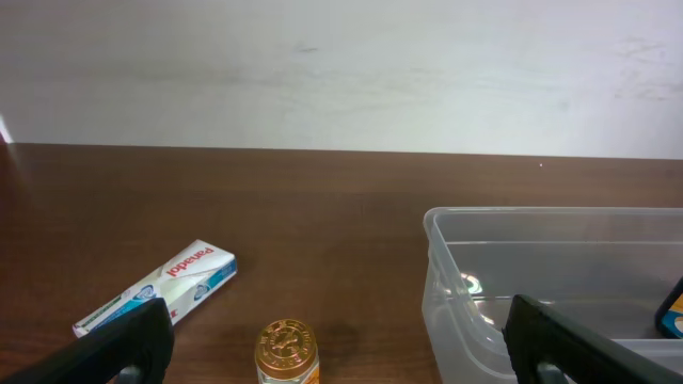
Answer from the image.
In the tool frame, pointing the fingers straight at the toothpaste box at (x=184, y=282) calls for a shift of 13.8 cm left and 12.9 cm down.
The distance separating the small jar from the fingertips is 14.3 cm.
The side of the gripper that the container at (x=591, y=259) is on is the right.
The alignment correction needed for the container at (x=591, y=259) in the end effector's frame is 22.7 cm right and 12.1 cm down.
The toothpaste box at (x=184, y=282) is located 25.0 cm from the end effector's fingertips.
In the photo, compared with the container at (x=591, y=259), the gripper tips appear lower.
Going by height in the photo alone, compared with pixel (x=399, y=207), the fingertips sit lower.
